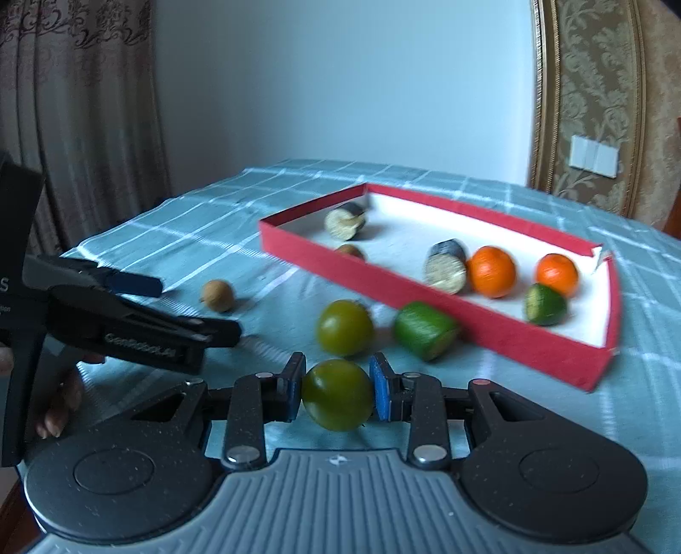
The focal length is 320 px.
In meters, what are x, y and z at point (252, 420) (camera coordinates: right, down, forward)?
(-0.020, 0.032, 0.069)

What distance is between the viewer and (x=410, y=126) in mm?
821

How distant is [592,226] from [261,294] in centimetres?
52.4

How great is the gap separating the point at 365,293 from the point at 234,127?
937 millimetres

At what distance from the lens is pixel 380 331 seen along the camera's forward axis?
0.714ft

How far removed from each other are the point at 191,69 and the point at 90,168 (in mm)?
479

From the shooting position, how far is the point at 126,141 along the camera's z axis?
2.778 feet

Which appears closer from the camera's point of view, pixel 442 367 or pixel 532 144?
pixel 442 367

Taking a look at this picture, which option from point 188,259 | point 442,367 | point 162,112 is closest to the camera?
point 442,367

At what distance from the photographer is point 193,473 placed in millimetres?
47

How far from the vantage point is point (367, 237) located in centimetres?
34.4

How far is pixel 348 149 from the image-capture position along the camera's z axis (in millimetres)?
899

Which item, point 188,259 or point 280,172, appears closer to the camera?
point 188,259

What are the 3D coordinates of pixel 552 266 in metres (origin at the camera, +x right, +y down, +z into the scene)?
(0.186, -0.015, 0.230)

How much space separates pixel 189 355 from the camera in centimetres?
13.7

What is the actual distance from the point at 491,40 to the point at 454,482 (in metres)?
0.997

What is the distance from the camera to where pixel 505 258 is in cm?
23.0

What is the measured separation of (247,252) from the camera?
330 millimetres

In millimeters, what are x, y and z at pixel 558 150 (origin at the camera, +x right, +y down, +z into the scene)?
(605, -366, 662)

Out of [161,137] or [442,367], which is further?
[161,137]

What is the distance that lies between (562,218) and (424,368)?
43.4 cm

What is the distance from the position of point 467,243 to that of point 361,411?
26.4 centimetres

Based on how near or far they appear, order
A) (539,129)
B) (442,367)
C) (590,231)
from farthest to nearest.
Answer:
(539,129), (590,231), (442,367)
